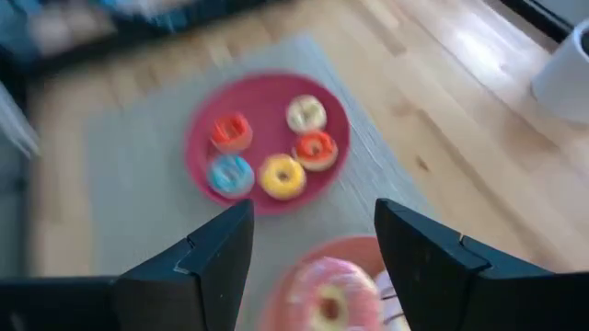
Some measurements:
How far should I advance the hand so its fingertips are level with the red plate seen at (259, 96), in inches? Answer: about 12.5 inches
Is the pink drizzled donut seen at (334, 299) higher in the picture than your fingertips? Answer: no
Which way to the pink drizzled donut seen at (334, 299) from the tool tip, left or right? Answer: right
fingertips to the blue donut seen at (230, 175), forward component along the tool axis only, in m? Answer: about 0.221 meters
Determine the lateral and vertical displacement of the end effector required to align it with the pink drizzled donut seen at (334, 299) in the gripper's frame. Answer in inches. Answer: 1.0 inches to the right, then 5.4 inches down
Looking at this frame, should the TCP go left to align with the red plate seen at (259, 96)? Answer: yes
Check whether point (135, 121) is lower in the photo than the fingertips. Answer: no
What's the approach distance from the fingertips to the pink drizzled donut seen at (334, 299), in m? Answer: about 0.099 meters
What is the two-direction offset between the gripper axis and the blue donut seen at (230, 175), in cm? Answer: 8.2 centimeters to the left, then 7.5 centimeters down
